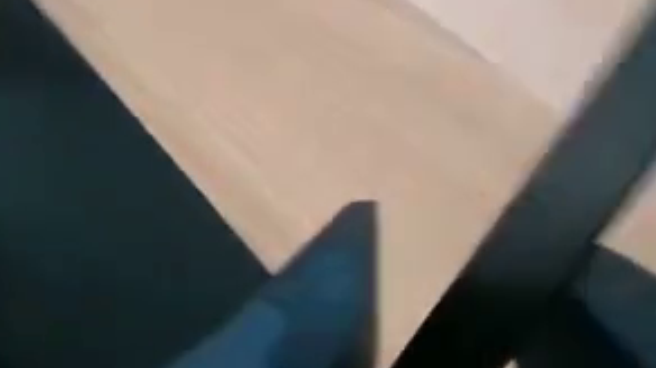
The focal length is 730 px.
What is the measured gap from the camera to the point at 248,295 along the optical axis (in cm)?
37.2

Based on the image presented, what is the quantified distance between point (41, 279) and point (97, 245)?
0.050m

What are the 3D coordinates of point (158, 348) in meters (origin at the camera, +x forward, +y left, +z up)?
(0.401, 0.088, -0.085)

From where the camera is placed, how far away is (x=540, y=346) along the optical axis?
0.088 metres

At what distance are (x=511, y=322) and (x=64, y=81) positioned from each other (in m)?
0.395

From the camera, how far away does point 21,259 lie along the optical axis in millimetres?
455

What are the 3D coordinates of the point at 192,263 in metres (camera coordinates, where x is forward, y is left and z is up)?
(0.390, 0.069, -0.040)

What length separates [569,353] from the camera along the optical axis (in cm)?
7.8

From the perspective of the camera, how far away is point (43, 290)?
1.462ft

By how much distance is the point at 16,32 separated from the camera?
461mm

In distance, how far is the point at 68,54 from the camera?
437 mm

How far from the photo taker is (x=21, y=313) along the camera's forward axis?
1.495ft

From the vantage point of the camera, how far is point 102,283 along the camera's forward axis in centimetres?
42.2

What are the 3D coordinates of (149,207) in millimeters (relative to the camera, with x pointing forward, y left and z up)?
(405, 95, -11)
